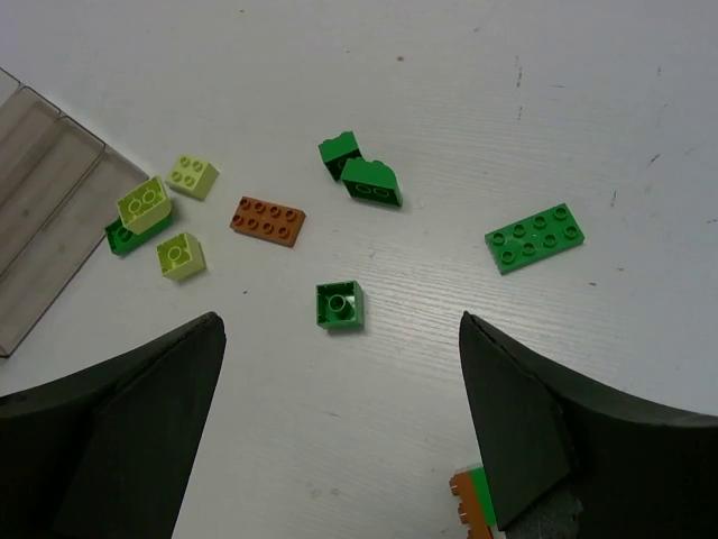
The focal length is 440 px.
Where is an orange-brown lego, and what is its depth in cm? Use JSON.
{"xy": [260, 219], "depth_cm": 38.6}
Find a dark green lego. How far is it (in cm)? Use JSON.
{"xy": [340, 300], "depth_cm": 33.6}
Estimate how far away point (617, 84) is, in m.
0.35
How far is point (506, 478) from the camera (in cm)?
10.3
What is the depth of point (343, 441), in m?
0.32
